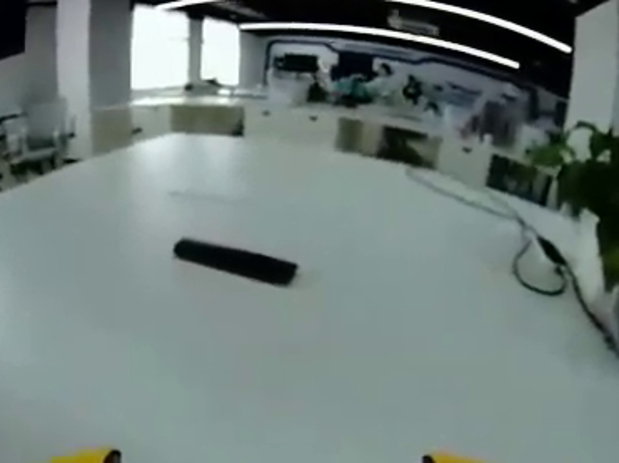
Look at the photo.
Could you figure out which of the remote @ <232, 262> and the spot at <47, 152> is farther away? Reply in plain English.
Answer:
Of the remote @ <232, 262> and the spot at <47, 152>, the one farther from the camera is the spot at <47, 152>.
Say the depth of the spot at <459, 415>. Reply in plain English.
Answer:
The spot at <459, 415> sits 0.237 m from the camera.
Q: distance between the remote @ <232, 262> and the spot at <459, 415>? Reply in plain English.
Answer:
The distance from the remote @ <232, 262> to the spot at <459, 415> is 0.282 m.
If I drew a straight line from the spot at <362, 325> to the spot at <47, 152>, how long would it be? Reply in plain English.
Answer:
The direct distance between the spot at <362, 325> and the spot at <47, 152> works out to 3.166 m.
